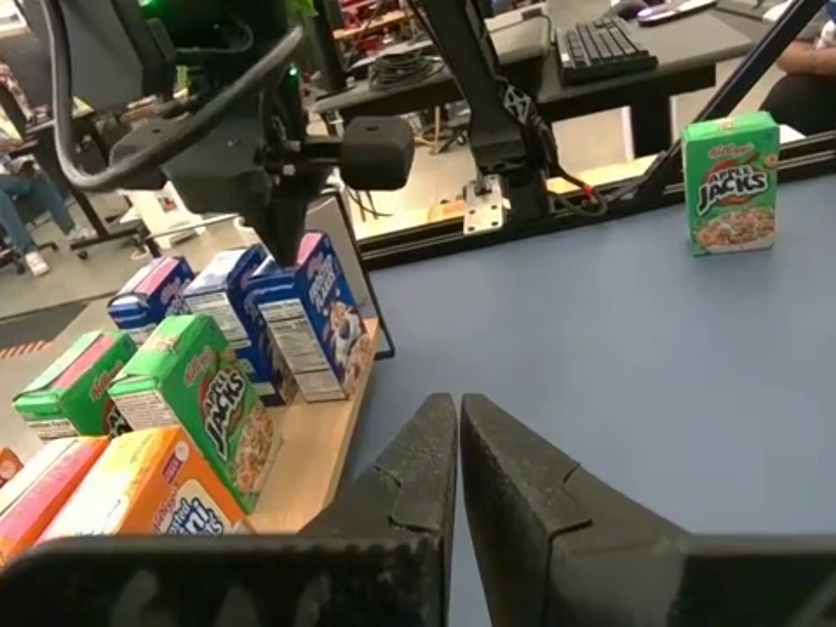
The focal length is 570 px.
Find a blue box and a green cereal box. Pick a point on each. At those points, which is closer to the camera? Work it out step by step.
Blue box: at (302, 295), depth ≈ 40.6 cm
Green cereal box: at (732, 147), depth ≈ 49.5 cm
Compare the depths: 40.6 < 49.5
Answer: blue box
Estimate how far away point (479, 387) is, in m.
0.492
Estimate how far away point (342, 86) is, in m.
1.135
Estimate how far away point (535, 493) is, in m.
0.066
